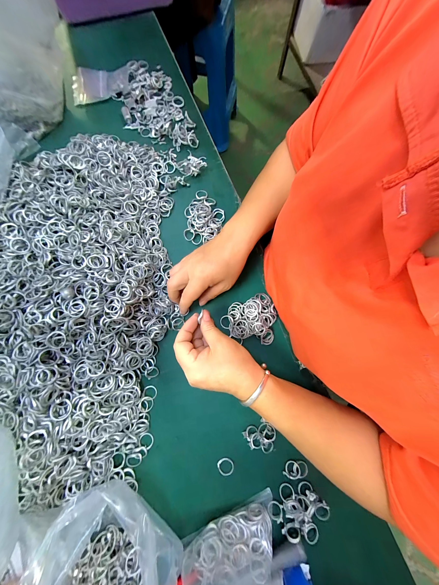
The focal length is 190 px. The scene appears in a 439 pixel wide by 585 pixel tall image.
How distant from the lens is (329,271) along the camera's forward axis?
0.200 metres

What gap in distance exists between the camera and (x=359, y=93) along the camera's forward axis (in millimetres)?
150

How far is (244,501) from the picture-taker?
27.1 centimetres

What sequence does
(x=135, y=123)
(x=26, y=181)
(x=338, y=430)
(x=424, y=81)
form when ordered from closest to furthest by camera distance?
(x=424, y=81)
(x=338, y=430)
(x=26, y=181)
(x=135, y=123)

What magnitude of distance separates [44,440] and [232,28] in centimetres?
139.3

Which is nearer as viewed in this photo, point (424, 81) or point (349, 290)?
point (424, 81)

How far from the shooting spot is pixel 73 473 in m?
0.247

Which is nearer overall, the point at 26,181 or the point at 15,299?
the point at 15,299

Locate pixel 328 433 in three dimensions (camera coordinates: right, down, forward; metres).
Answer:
(0.117, 0.151, 0.209)

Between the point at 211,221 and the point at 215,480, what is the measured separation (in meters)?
0.392

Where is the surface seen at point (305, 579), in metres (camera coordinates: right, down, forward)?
(0.111, 0.370, 0.251)

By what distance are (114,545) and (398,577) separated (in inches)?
14.88

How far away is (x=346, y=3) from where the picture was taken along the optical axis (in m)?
0.838

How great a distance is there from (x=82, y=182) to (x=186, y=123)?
0.222m

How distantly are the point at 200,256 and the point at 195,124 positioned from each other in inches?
11.81

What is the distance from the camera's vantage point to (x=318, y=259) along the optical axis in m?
0.208

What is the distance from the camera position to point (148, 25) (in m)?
0.442

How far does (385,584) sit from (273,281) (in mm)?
427

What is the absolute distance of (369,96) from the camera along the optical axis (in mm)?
144

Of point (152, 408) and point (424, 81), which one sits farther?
point (152, 408)

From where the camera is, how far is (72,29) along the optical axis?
416mm

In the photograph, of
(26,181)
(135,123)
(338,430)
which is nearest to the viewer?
(338,430)

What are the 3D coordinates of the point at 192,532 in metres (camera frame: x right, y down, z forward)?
(-0.036, 0.322, 0.262)
